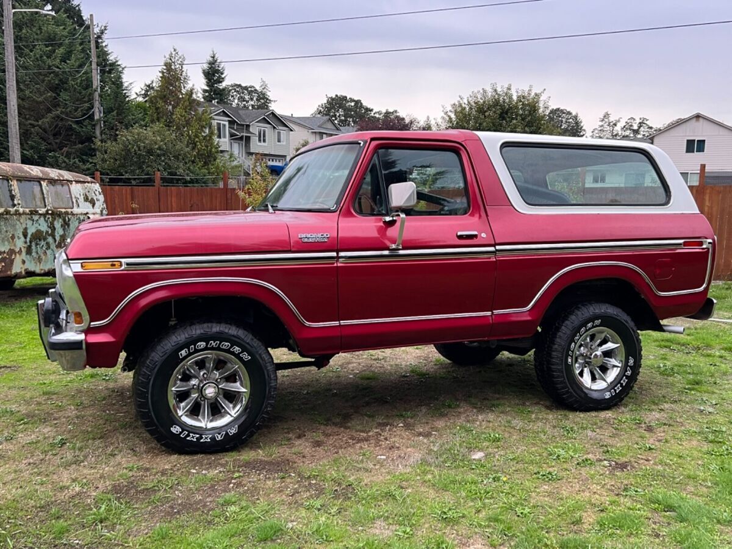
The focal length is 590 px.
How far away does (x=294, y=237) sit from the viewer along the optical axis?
3854mm

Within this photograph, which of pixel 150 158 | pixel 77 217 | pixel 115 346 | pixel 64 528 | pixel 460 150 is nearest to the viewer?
pixel 64 528

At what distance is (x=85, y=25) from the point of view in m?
34.4

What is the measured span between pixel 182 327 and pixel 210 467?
90 cm

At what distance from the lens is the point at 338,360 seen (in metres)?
6.51

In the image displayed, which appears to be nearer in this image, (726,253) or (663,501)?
(663,501)

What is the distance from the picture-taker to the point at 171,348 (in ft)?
12.1

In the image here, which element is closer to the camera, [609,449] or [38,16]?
[609,449]

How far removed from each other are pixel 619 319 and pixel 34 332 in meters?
6.91

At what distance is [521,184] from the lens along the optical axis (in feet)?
15.1

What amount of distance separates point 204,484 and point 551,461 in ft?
7.07

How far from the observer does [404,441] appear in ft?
13.6

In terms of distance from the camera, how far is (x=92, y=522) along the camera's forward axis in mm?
3039

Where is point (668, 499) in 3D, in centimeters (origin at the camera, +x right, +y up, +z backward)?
(166, -123, -324)

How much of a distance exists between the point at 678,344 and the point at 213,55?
50.5m

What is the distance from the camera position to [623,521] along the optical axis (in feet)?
9.95

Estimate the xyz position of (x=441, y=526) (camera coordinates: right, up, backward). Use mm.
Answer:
(386, -1280, -3012)

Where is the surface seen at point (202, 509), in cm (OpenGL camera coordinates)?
(-88, -126, -319)

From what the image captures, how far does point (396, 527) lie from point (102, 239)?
7.63ft

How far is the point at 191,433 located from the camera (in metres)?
3.80

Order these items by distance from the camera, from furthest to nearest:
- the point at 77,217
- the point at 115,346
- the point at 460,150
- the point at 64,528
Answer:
the point at 77,217 > the point at 460,150 > the point at 115,346 > the point at 64,528

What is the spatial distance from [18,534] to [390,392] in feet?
10.1

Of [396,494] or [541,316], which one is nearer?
[396,494]
